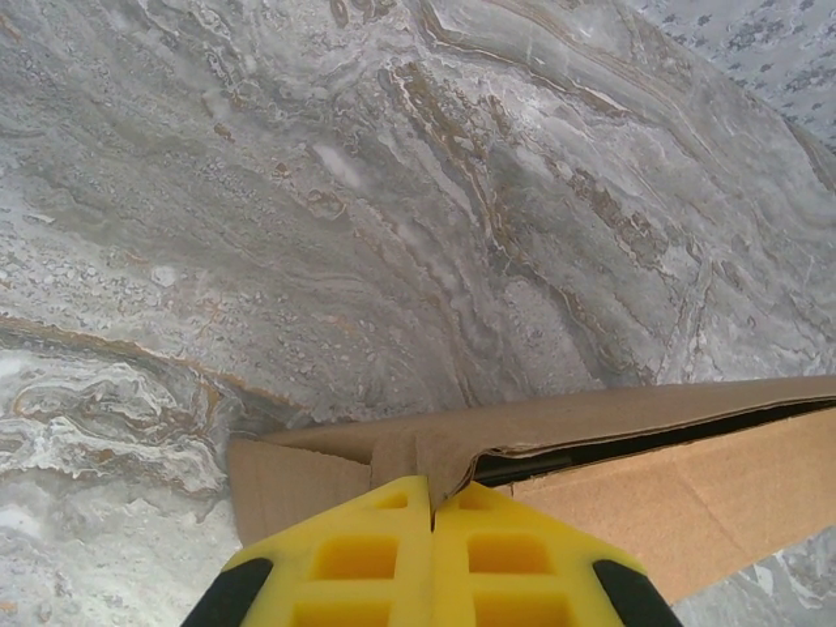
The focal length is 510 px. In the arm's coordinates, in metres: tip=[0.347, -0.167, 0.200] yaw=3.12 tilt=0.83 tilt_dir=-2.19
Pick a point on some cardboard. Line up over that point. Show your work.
Cardboard: at (700, 508)
Where the gripper would land: (262, 462)
Error right in the picture: about 0.101 m
Error up in the picture: about -0.009 m
Picture right, in the arm's axes = (cos(yaw), sin(yaw)) = (cos(3.12), sin(3.12)) = (-1.000, 0.022)
Picture up, in the arm's axes = (-sin(yaw), cos(yaw)) = (-0.022, -1.000)
Move = error right * picture right + error up * picture up = 0.101 * (-1.000, 0.022) + (-0.009) * (-0.022, -1.000) = (-0.101, 0.011) m
Goal = tip + move = (0.347, -0.167) + (-0.101, 0.011) = (0.246, -0.156) m
Length of the move = sqrt((-0.101)^2 + 0.011^2) = 0.102 m
Lined up before the move (within 0.02 m)? 0.102 >= 0.02, so no
